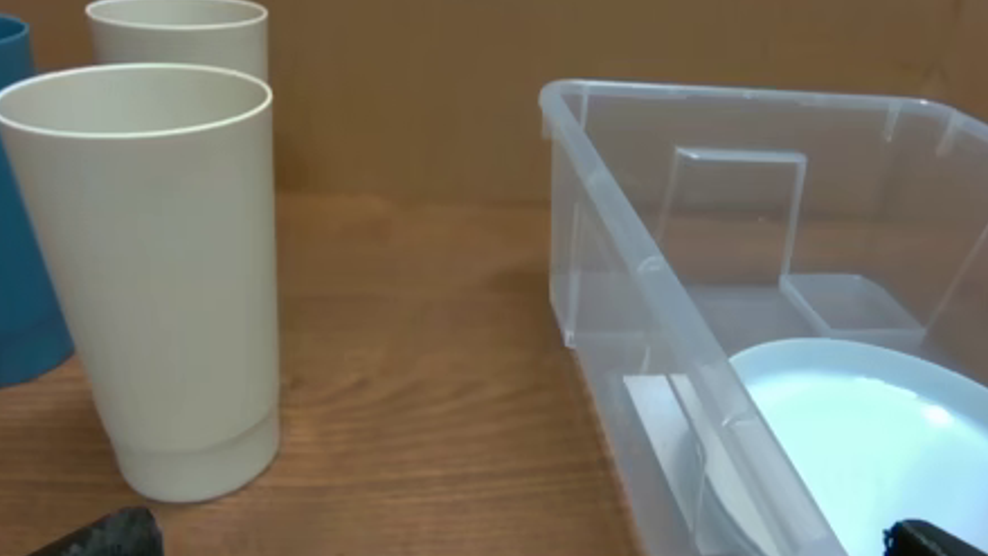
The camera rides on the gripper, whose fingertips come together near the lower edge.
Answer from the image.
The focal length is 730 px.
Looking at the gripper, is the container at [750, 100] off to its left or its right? right
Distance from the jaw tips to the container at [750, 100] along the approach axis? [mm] 389
